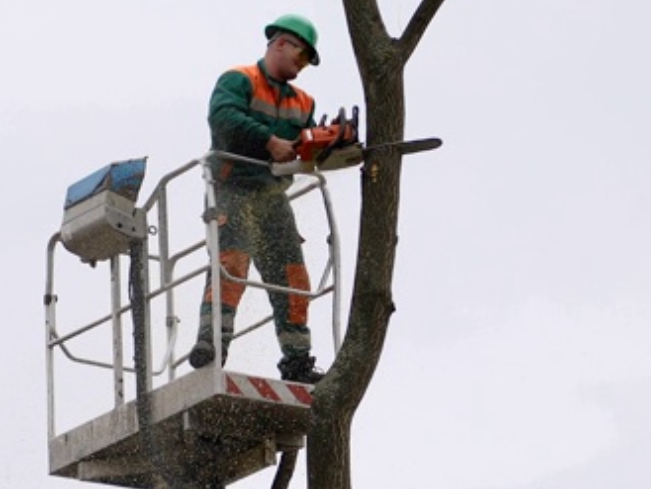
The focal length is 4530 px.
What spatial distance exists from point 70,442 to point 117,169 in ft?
4.21

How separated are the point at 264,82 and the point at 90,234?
1.08m

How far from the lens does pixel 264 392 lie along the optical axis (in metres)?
19.6

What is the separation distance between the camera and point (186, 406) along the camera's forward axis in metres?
19.5

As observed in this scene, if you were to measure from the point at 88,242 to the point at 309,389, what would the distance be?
1.58m

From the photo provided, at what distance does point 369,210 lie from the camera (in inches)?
711

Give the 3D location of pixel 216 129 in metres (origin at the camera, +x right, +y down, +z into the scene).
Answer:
(-0.49, -0.52, 20.50)

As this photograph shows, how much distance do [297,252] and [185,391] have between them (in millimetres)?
1685

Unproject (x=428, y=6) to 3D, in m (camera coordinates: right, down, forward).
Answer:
(0.42, -0.97, 18.46)

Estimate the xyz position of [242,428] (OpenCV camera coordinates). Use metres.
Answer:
(-0.36, 0.80, 19.80)

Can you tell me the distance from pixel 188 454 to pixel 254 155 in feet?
4.68

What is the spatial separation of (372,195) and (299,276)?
119 inches

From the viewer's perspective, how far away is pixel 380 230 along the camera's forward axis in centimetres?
1795

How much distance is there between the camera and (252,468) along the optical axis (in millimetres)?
20216

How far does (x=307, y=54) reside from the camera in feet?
69.2

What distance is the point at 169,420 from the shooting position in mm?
19766

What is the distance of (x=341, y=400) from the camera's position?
17.3m

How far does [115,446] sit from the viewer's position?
20375 millimetres
